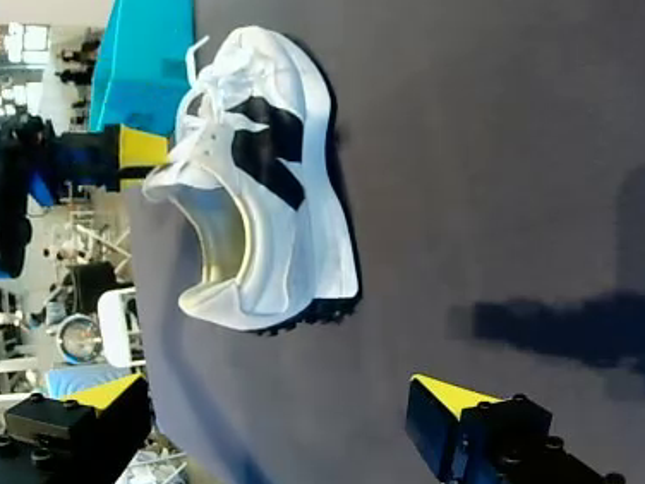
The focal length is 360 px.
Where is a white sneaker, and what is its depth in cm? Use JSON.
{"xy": [246, 172], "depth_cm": 24.6}
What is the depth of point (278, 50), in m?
0.282
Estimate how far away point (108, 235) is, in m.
4.466
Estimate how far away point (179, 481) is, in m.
3.376
